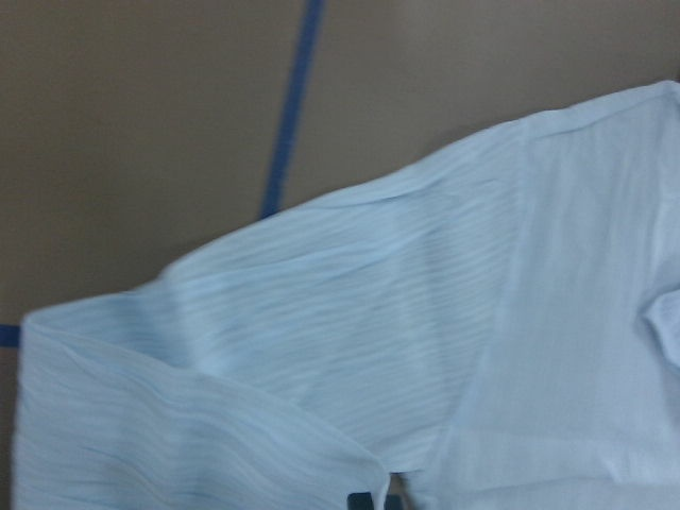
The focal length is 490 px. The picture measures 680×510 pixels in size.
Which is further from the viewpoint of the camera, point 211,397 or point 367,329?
point 367,329

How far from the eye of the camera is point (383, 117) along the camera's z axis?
28.0cm

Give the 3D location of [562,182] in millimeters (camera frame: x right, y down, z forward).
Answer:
(146, -50, 324)

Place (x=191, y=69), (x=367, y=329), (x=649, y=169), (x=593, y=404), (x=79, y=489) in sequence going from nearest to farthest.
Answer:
1. (x=79, y=489)
2. (x=191, y=69)
3. (x=367, y=329)
4. (x=593, y=404)
5. (x=649, y=169)

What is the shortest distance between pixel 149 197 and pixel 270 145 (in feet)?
0.216

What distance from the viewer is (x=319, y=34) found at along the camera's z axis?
26.7 cm

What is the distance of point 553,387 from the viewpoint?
0.318 metres

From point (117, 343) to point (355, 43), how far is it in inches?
7.86

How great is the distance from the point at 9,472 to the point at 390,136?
248 mm

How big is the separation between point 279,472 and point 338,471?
2.5cm

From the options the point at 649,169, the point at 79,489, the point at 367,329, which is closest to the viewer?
the point at 79,489

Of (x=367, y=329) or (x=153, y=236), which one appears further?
(x=367, y=329)

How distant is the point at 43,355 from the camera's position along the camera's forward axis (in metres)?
0.213

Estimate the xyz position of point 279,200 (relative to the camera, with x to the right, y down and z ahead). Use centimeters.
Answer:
(-3.2, -3.0, 25.9)

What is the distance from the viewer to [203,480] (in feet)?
0.721

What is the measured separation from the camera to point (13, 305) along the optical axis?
21.7 cm

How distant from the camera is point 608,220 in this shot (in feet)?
1.107

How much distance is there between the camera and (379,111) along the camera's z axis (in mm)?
280

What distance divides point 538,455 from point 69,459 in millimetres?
265

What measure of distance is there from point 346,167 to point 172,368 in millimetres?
137

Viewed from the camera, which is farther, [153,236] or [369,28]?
[369,28]

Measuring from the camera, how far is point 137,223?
0.235 m

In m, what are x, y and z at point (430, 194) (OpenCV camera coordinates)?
(0.053, -0.037, 0.288)
